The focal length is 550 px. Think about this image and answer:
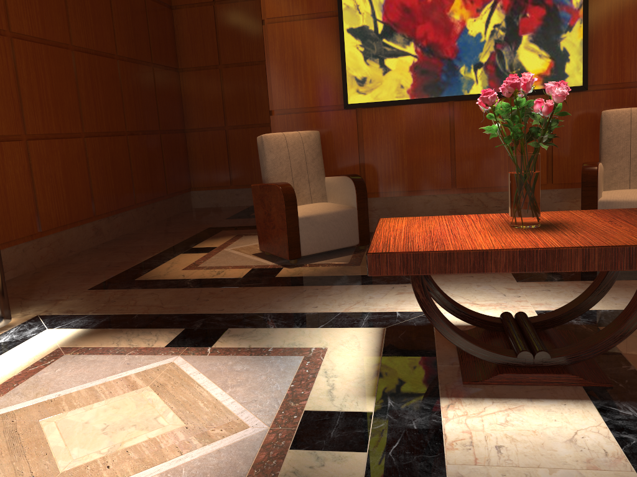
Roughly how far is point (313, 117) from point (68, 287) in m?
2.47

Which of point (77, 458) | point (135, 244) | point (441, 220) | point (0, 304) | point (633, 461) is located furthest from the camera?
point (135, 244)

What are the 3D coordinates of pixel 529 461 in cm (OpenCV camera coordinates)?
(60, 70, 157)

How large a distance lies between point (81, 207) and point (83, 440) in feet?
12.0

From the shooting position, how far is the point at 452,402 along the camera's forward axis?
1.93 m

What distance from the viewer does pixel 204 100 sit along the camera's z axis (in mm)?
7359

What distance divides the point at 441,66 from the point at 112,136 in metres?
3.36

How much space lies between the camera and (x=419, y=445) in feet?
5.53

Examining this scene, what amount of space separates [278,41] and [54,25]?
77.3 inches

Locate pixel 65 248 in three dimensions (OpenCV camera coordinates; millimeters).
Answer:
(-2258, 283, 4921)

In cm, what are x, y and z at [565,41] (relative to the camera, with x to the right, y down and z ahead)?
(199, -141, 444)

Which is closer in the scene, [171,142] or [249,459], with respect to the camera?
[249,459]

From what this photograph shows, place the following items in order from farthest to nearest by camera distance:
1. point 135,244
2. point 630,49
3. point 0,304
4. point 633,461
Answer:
point 135,244
point 630,49
point 0,304
point 633,461

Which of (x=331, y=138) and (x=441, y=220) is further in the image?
(x=331, y=138)

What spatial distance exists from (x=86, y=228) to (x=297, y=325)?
3252 mm

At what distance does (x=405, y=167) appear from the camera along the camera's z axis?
4.89 m

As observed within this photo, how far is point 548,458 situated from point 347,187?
116 inches

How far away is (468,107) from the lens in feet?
15.5

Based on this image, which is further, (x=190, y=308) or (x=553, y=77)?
(x=553, y=77)

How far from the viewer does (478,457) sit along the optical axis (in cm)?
160

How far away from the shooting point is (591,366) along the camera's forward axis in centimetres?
209

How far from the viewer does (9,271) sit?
4240 mm

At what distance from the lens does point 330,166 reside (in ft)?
16.4
